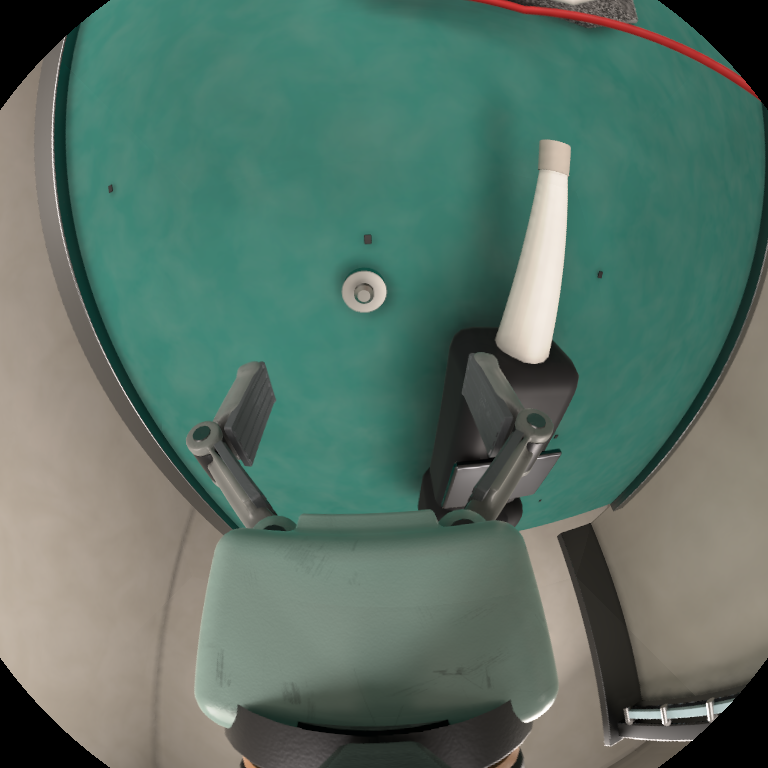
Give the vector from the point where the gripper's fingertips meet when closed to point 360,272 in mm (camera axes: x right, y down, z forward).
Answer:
(-10, -84, 75)

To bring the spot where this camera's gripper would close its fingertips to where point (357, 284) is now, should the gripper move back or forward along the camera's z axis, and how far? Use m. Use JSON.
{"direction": "forward", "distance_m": 0.082}

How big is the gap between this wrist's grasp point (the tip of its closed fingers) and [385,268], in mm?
126

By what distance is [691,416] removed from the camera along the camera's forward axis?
0.38 m

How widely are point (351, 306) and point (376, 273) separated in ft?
0.11

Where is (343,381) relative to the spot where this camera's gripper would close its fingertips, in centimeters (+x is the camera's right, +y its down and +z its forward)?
(-3.4, 0.1, 15.7)

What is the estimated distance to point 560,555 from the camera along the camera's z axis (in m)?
1.39

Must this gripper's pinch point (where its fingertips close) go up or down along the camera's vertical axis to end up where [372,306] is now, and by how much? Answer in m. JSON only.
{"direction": "up", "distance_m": 0.061}

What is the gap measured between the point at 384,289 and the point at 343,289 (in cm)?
3.3

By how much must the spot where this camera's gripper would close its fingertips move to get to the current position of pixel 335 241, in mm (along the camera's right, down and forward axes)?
(-31, -110, 69)

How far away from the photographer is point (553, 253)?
0.500ft

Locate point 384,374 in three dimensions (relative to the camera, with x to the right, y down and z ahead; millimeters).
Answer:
(1, -10, 290)

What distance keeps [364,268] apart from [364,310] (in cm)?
3.5

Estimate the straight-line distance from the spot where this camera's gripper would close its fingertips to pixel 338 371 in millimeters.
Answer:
153

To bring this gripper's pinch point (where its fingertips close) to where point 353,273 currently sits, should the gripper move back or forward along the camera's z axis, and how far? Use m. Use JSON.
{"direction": "forward", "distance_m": 0.077}

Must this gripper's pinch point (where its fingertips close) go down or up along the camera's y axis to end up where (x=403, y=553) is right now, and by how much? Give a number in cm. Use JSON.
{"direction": "down", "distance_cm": 3.7}

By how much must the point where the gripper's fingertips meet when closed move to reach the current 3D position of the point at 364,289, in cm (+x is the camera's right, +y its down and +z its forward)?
(-0.7, -7.0, 7.6)

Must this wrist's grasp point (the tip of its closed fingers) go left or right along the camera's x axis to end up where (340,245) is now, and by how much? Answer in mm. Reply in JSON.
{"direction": "left", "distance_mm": 27}

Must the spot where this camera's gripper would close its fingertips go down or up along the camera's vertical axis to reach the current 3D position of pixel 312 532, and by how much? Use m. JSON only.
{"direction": "down", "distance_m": 0.036}

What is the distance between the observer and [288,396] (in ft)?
0.99
